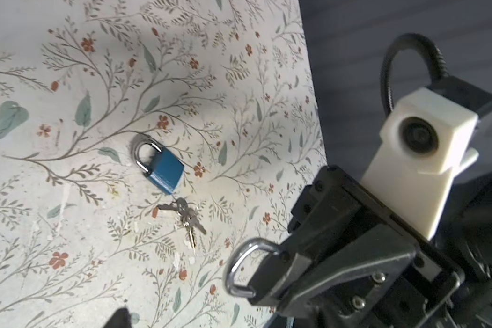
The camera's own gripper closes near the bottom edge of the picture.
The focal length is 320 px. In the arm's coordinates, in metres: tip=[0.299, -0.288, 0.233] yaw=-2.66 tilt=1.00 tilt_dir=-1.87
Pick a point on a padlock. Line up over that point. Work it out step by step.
Padlock: at (164, 171)
Where the gripper would land: (3, 254)
Gap right in the picture ≈ 0.136 m
Gap up in the picture ≈ 0.066 m
Picture right, in the arm's axes = (cos(yaw), sin(yaw)) = (cos(-2.66), sin(-2.66)) = (-0.886, -0.463)
Picture up, in the arm's axes = (-sin(yaw), cos(yaw)) = (0.463, -0.886)
Move = gap right × picture right + gap up × picture up = 0.136 × (-0.886, -0.463) + 0.066 × (0.463, -0.886) = (-0.090, -0.121) m
New position = tip + move = (0.299, -0.288) + (-0.090, -0.121) = (0.209, -0.409) m
Distance to move = √((-0.090)² + (-0.121)²) = 0.151 m
Lined up to begin with (within 0.02 m)? 0.151 ≥ 0.02, so no
